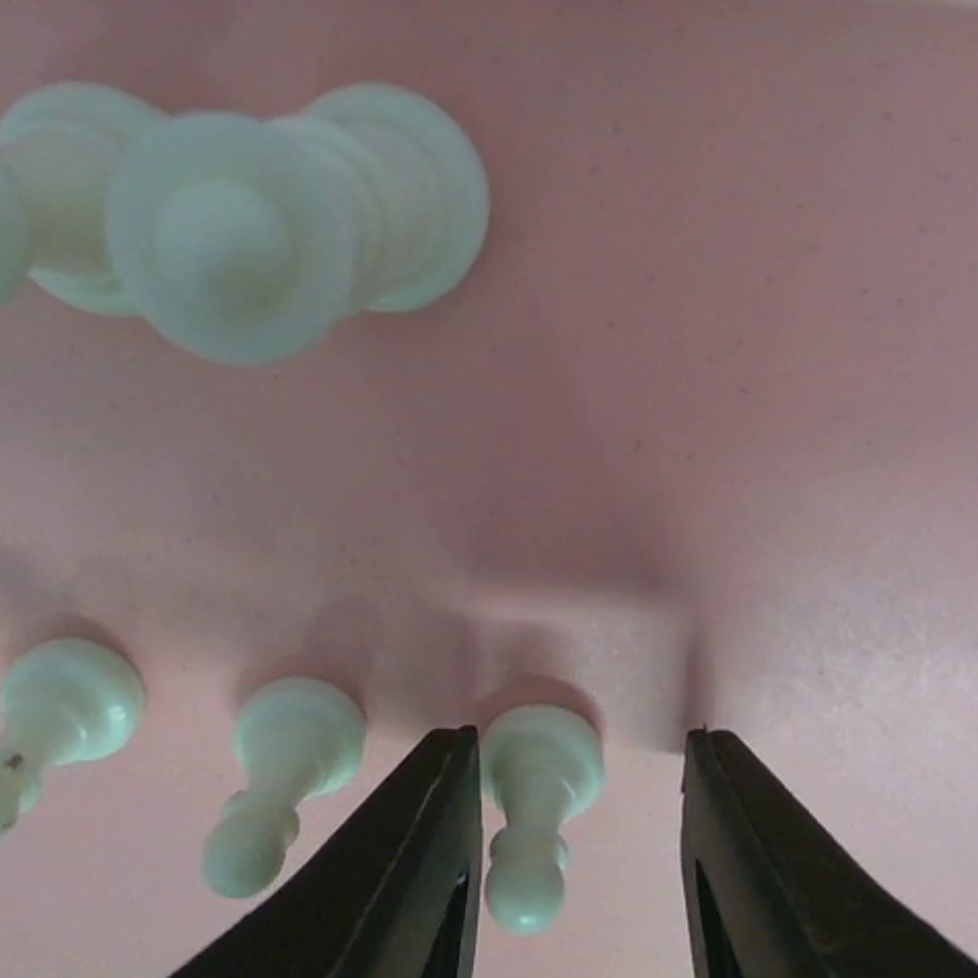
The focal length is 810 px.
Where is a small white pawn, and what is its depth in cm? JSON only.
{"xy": [542, 762], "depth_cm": 9.3}
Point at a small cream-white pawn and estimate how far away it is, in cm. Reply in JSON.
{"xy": [17, 202], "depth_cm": 5.3}
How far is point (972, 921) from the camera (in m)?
0.111
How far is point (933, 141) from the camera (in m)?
0.072
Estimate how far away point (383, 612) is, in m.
0.094
